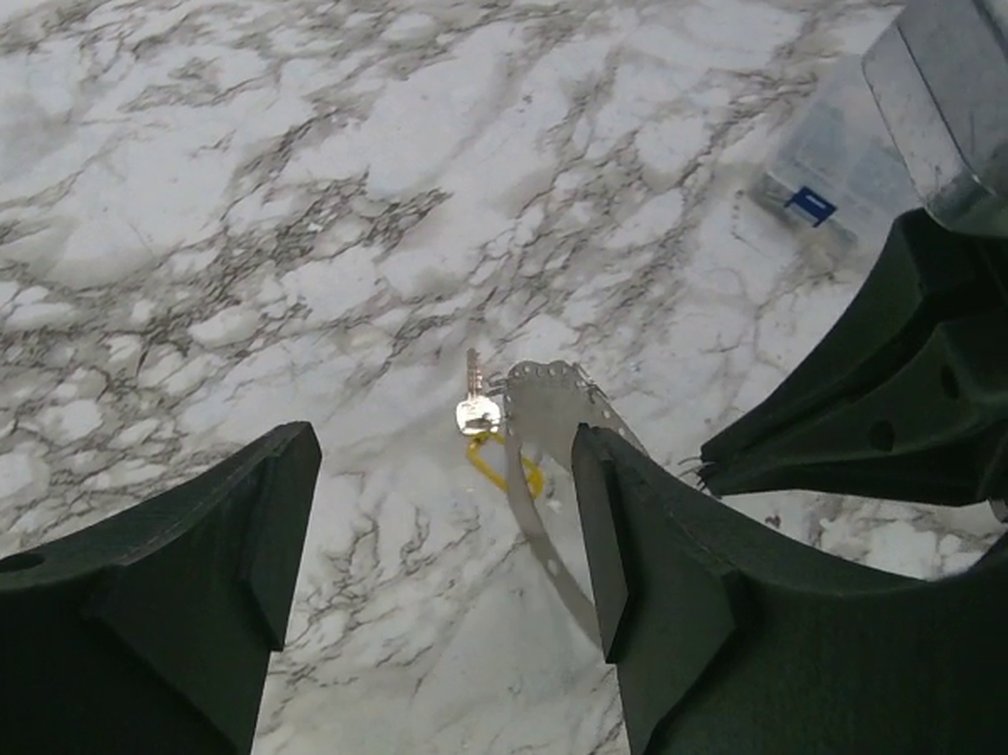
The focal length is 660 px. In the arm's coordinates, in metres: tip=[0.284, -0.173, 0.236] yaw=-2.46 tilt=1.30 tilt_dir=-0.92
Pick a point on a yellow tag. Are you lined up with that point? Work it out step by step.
Yellow tag: pixel (533, 476)
Going straight down, the gripper lands at: (405, 564)
Gap right in the image ~ 0.070 m
Gap up in the image ~ 0.050 m
Image right, in the arm's axes = (cos(yaw), sin(yaw)) = (cos(-2.46), sin(-2.46)) = (-0.777, -0.630)
Image up, in the arm's axes = (-sin(yaw), cos(yaw)) = (0.630, -0.777)
Move = gap right * image right + gap up * image up = 0.070 * (-0.777, -0.630) + 0.050 * (0.630, -0.777) = (-0.023, -0.083) m
Target = tip + move = (0.284, -0.173) + (-0.023, -0.083) = (0.261, -0.256) m
Length of the move = sqrt((-0.023)**2 + (-0.083)**2) = 0.086 m
Lined up (within 0.02 m)? 0.086 >= 0.02, so no
